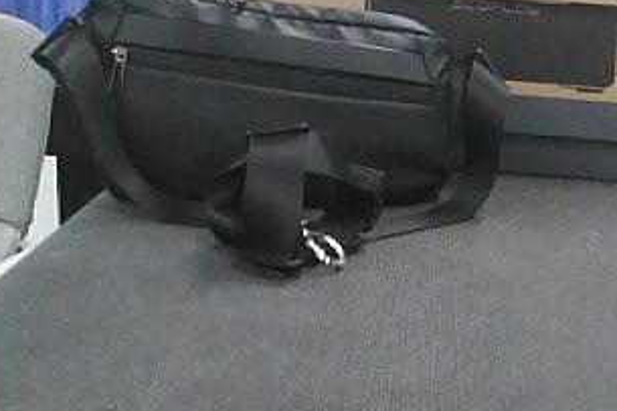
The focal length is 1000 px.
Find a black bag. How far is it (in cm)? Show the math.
Position in the image: (239, 114)
Edges: (72, 98), (495, 170)
Span in pixels = sqrt((495 - 72)^2 + (170 - 98)^2) = 429 px
True span ≈ 32.1 cm
Depth = focal length * true span / span in pixels = 1000 * 32.1 / 429 = 74.8 cm
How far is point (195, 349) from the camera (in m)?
0.53
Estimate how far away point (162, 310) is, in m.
0.58
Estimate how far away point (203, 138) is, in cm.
75.1
